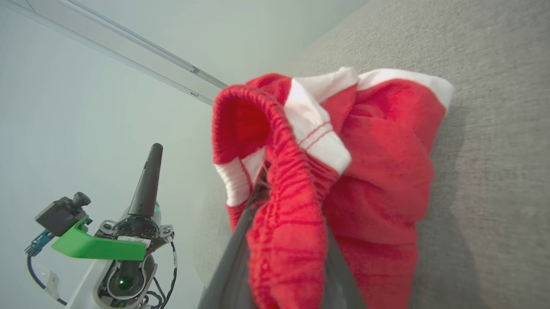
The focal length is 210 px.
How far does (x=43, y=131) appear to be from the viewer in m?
0.672

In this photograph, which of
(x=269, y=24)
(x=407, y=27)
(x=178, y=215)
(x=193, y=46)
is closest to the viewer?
(x=407, y=27)

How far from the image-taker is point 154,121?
3.157 ft

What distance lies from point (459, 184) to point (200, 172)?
0.846m

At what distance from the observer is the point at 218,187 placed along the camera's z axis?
0.459 metres

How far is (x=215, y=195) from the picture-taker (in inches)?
17.69

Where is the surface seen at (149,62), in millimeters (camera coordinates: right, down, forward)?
(-588, -435, 992)

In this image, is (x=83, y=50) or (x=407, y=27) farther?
(x=83, y=50)

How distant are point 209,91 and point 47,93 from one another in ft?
2.096

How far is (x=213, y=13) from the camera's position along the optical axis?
2.374ft

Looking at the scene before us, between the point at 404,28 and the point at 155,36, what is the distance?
1.061m

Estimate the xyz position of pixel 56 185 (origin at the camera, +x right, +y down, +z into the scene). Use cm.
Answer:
(-72.1, 10.7, 67.5)

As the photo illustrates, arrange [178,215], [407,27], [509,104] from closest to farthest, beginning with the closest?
[509,104]
[407,27]
[178,215]

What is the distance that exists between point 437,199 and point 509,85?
8.0 centimetres

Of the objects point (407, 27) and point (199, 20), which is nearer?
point (407, 27)

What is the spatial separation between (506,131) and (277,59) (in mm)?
822

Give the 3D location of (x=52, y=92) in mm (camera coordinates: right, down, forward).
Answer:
(-767, -214, 700)

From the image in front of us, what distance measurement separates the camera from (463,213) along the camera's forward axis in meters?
0.115

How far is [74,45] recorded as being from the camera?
29.04 inches

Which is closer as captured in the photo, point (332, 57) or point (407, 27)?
point (407, 27)

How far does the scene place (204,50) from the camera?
927 mm

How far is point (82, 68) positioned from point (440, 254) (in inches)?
43.47

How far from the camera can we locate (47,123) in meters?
0.679
